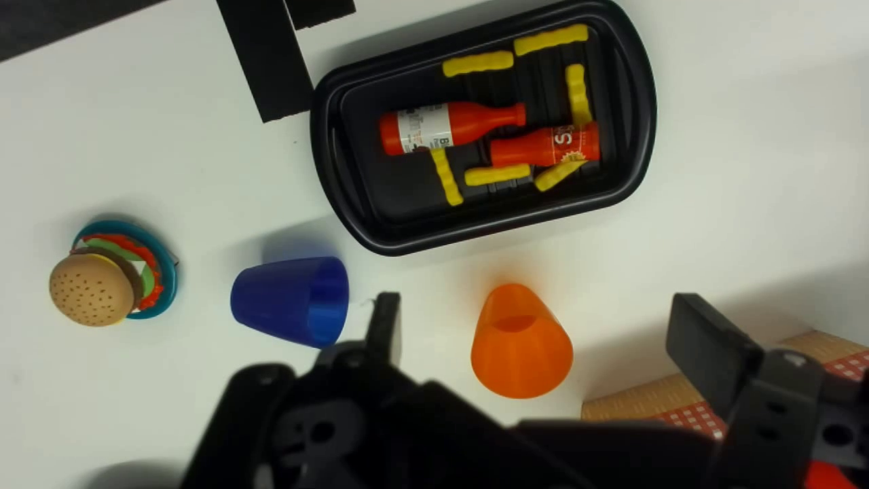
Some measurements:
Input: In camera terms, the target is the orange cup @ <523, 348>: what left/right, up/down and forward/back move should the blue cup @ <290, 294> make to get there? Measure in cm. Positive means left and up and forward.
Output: (-18.5, -4.5, 1.2)
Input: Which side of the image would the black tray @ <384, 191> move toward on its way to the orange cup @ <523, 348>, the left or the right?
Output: right
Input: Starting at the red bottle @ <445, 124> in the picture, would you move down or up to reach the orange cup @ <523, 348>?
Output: down
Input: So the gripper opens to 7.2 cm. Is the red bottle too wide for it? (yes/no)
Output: No.
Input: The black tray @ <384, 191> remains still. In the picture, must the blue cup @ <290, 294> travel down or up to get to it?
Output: up
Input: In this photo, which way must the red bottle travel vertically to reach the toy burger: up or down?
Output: down
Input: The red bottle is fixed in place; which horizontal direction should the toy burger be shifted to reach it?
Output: right
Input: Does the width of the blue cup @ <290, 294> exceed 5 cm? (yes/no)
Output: Yes.
